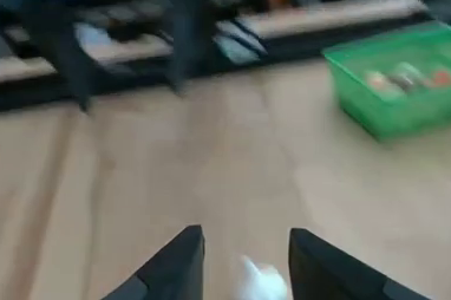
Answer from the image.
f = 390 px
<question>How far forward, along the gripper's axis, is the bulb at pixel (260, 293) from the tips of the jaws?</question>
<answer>Estimated 115 mm.</answer>
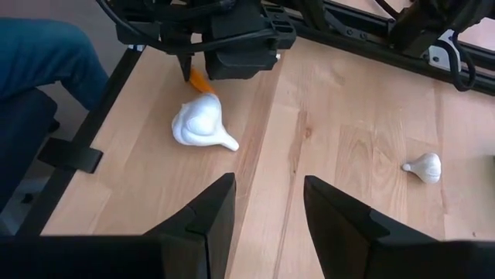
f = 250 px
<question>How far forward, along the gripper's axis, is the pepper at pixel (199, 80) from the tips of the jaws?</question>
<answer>Estimated 229 mm.</answer>
